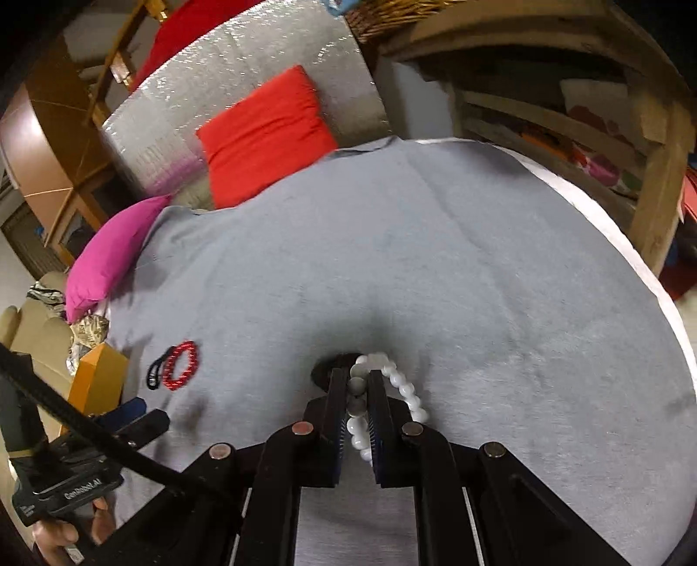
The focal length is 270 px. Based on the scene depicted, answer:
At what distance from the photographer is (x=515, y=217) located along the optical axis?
8.86 inches

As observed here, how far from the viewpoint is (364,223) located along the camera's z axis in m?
0.296

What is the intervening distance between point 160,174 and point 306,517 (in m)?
1.143

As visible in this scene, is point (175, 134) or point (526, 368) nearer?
point (526, 368)

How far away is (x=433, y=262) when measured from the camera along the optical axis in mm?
224

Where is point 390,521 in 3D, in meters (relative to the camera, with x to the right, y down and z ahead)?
(0.021, 0.122, 0.116)

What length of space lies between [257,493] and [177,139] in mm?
1082

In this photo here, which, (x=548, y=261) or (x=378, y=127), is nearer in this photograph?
(x=548, y=261)

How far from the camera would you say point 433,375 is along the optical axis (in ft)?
0.543

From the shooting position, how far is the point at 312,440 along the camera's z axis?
0.070 metres

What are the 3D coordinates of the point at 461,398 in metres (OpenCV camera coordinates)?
(0.068, 0.056, 0.149)

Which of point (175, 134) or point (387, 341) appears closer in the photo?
point (387, 341)

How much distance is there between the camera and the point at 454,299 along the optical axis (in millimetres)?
194

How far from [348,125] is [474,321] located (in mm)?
823

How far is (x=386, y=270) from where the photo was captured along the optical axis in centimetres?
23.8

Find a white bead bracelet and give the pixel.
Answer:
(404, 388)

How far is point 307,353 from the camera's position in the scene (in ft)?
0.699

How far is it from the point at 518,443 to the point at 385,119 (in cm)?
91.3
